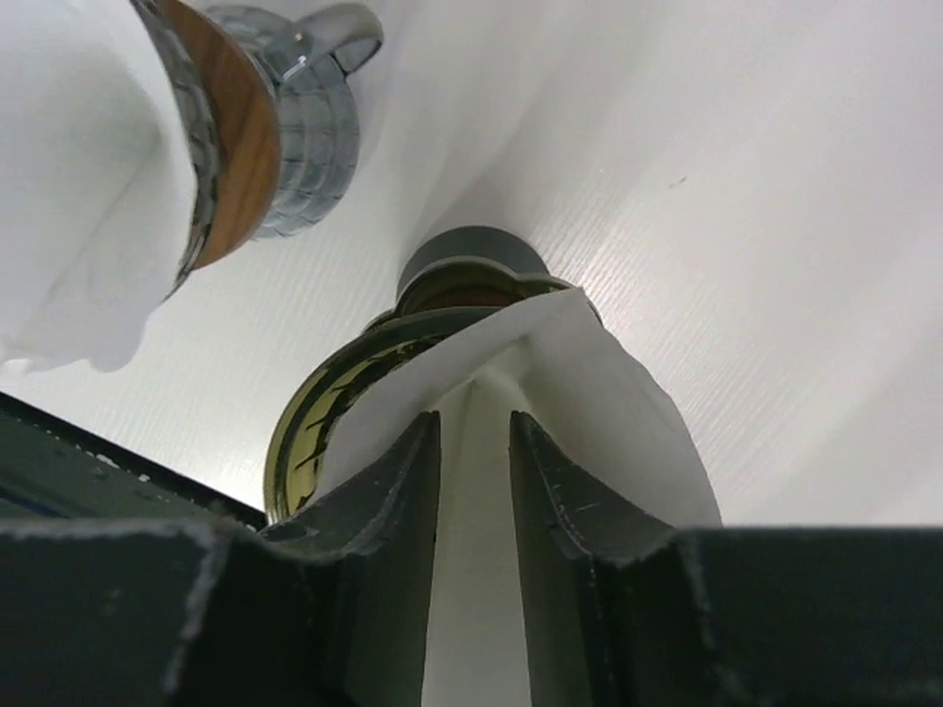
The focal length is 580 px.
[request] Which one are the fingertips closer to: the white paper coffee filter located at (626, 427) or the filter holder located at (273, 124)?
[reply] The white paper coffee filter
